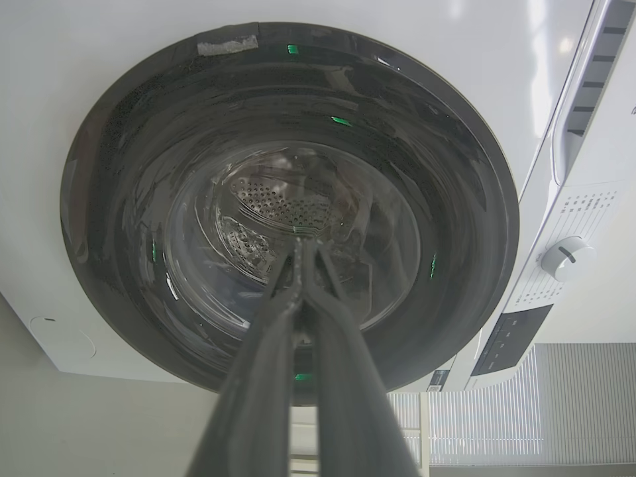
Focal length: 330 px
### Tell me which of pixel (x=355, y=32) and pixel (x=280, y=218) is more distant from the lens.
In this photo, of pixel (x=355, y=32) and pixel (x=280, y=218), the more distant one is pixel (x=280, y=218).

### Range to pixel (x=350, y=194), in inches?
From where the picture was taken, pixel (x=350, y=194) is about 16 in away.

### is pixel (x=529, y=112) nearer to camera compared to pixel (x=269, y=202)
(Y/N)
Y

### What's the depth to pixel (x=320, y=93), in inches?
Relative to the camera, pixel (x=320, y=93) sits at a depth of 11 in.

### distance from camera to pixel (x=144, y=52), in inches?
The range from the camera to pixel (x=144, y=52) is 11 in.

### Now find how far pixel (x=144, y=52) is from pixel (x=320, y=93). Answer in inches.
The straight-line distance between pixel (x=320, y=93) and pixel (x=144, y=52) is 7 in.

